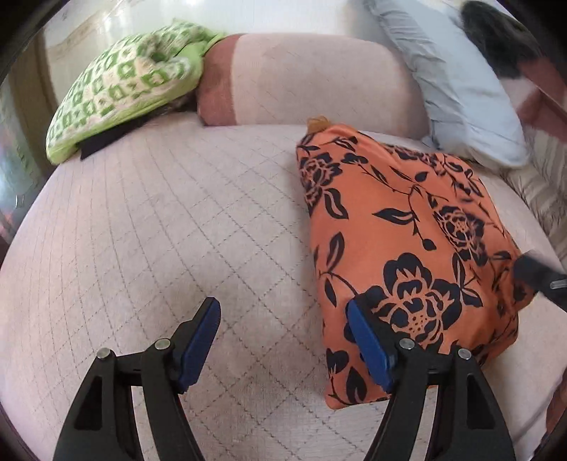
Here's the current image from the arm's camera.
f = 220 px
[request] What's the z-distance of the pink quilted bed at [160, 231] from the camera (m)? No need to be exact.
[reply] Depth: 0.23 meters.
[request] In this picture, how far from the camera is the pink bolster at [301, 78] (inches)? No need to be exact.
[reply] About 14 inches.
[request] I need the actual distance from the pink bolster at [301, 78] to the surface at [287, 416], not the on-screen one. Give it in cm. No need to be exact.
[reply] About 52 centimeters, straight-line.
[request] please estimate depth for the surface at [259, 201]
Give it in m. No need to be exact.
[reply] 0.25 meters from the camera.
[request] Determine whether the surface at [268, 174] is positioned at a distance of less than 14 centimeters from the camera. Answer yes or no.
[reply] No
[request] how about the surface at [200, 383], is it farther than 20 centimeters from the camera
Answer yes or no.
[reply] No
